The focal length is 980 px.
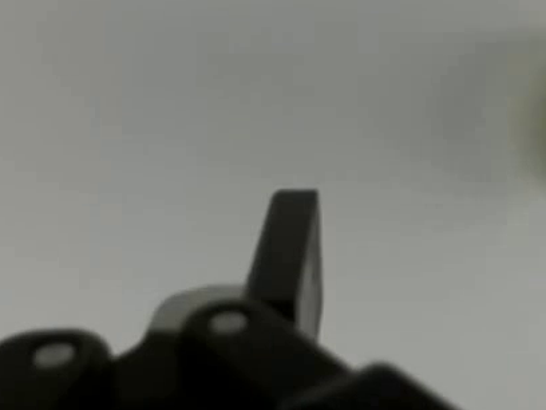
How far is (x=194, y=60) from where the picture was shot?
20.33 inches

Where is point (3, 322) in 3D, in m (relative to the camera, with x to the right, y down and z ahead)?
(-0.150, 0.065, 0.590)

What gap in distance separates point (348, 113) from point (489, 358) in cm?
18.3

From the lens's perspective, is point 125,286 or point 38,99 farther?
point 125,286

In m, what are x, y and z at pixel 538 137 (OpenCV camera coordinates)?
(0.147, -0.037, 0.530)

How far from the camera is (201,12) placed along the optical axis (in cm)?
50.4

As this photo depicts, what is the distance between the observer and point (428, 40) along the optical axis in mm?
507

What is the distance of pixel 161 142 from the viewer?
1.763ft

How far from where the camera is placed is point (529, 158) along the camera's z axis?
0.54m

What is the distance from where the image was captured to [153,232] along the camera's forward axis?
563mm

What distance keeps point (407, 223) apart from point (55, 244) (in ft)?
0.64

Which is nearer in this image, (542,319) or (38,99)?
(38,99)

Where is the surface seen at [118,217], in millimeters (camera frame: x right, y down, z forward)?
(-83, 6, 559)

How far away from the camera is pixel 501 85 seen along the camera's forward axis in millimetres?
517

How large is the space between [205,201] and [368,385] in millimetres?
458

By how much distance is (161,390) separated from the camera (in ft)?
0.39

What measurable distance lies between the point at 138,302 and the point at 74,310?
0.04m

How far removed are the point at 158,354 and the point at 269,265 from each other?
20 mm

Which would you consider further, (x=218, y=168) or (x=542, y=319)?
(x=542, y=319)

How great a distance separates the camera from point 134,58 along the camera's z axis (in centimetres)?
51.6

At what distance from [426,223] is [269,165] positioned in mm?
95
